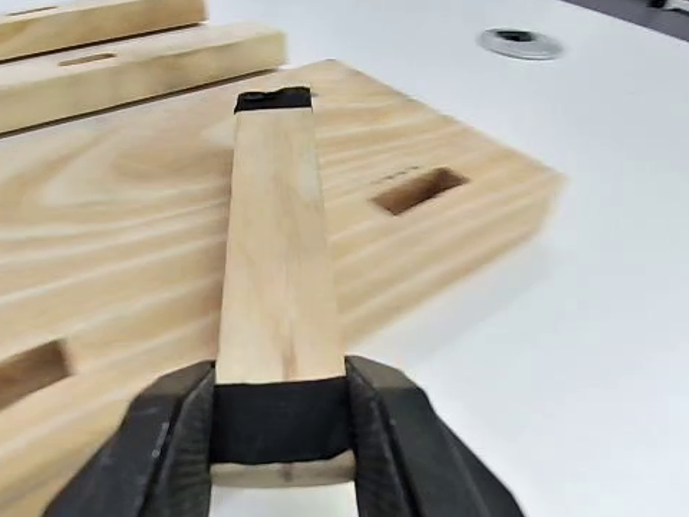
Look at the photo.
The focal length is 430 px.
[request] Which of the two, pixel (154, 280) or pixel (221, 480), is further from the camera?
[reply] Pixel (154, 280)
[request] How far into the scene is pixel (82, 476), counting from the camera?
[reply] Around 5.5cm
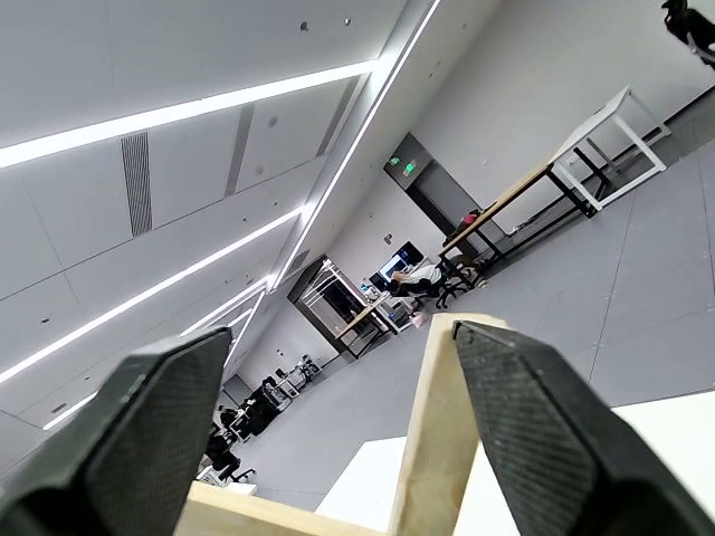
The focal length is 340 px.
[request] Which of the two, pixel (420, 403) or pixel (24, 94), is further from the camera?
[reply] Pixel (24, 94)
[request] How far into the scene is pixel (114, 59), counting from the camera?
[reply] Around 161.6cm
